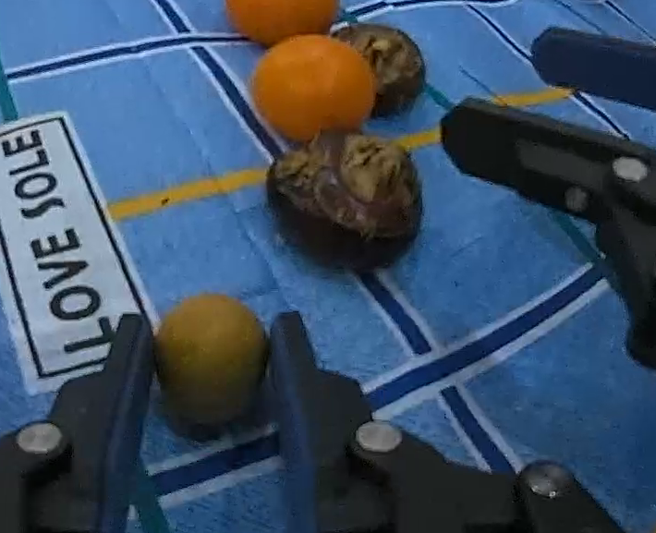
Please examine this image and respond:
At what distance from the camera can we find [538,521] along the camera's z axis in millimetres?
69

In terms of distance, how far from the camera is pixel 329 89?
16.9cm

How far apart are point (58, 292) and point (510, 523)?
11.8cm

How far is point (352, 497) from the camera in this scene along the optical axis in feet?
0.253

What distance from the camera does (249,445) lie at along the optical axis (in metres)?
0.125

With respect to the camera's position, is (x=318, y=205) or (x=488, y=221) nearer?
(x=318, y=205)

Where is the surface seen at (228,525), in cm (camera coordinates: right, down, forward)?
(-1.9, 5.7, 11.2)

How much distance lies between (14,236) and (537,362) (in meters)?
0.151

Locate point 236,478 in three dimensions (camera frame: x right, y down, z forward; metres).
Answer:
(-0.018, 0.048, 0.119)

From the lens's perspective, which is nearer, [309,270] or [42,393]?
[42,393]

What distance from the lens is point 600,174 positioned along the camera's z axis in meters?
0.104

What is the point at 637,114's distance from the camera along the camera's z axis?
0.794 feet

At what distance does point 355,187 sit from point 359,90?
44 mm

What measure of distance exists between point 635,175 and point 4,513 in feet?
0.370

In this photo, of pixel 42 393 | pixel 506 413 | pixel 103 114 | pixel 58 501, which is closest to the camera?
pixel 58 501

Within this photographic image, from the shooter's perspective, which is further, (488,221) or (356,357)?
(488,221)

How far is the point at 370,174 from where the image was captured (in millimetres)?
148

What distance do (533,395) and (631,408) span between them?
3.5 cm

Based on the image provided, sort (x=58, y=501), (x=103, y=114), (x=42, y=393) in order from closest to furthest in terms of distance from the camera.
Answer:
(x=58, y=501)
(x=42, y=393)
(x=103, y=114)

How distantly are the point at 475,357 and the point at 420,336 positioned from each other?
0.055ft

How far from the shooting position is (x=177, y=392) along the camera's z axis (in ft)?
0.378

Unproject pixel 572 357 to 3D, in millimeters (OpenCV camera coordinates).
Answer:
(73, 28, 155)

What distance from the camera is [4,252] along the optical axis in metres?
0.137
